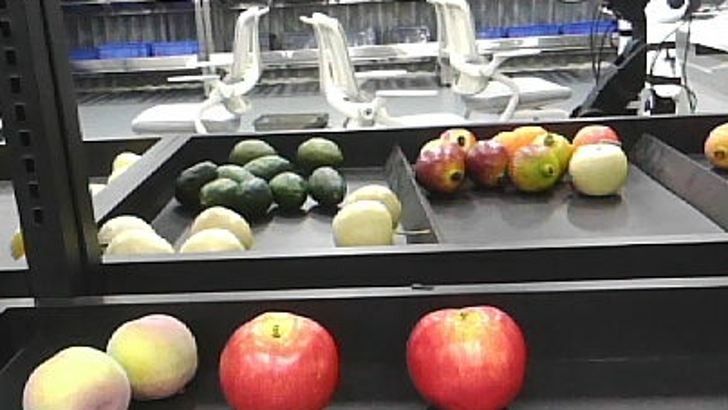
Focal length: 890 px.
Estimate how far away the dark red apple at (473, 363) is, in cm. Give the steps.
Real size ≈ 9.4 cm
Edge pixels: (407, 363), (524, 363)
Size in the image = 524 - 407 = 117 px
Depth = focal length × real size / size in the image = 890 × 9.4 / 117 = 71.5 cm
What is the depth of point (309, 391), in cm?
70.8
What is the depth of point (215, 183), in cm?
133.7
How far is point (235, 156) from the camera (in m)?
1.533
